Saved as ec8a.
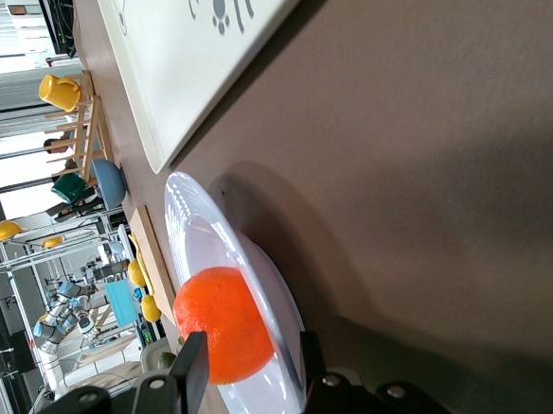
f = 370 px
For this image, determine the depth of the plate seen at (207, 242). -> Approx. 0.273 m
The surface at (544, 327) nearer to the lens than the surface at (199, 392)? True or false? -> True
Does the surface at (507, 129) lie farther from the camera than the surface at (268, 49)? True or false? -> False
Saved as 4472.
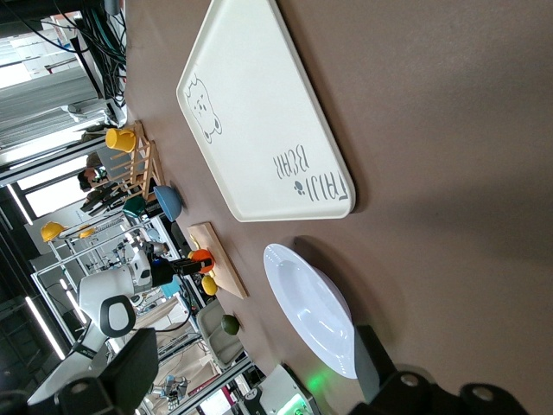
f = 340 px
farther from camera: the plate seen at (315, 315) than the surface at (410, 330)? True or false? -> True
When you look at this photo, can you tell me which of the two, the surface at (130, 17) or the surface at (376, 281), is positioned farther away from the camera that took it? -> The surface at (130, 17)
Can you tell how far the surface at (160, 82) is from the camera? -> Approx. 0.711 m
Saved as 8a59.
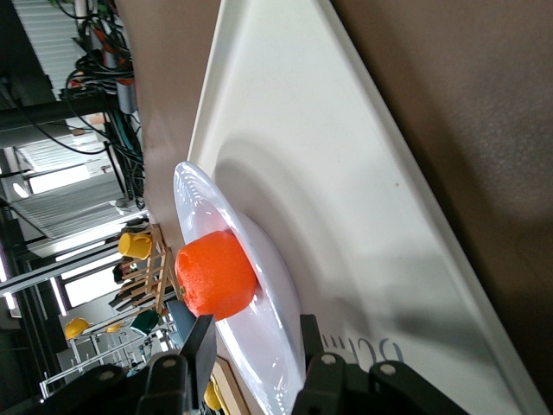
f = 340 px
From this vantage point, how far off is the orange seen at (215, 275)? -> Approx. 0.230 m
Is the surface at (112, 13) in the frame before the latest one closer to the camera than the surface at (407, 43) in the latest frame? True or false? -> False
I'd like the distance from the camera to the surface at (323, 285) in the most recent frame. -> Approx. 0.192 m
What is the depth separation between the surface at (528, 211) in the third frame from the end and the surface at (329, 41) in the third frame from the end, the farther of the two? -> Approx. 0.043 m
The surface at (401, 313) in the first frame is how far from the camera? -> Approx. 0.133 m
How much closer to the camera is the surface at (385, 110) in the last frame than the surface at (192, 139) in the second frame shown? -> 0.596 m
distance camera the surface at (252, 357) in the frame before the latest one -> Approx. 1.431 m
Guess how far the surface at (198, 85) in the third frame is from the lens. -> Approx. 0.279 m
